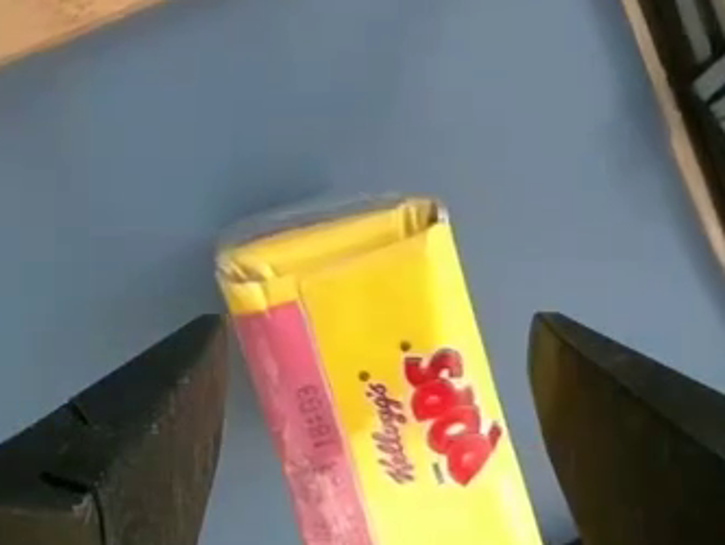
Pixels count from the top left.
Depth aside, aligning with the yellow box at column 382, row 415 needs a move of 0.0 cm to the left and 2.3 cm down.
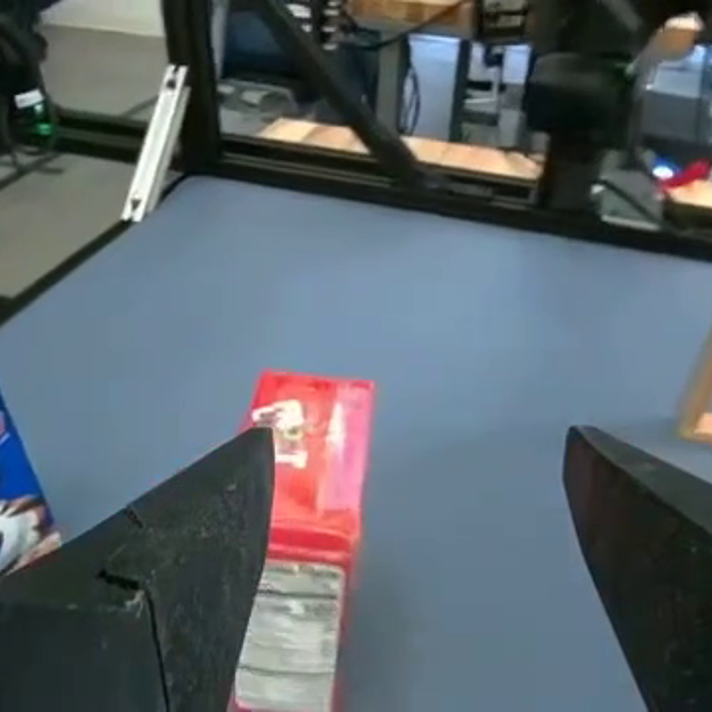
Depth aside, aligning with the red box at column 305, row 515 needs a move of 3.0 cm to the left and 5.3 cm down.
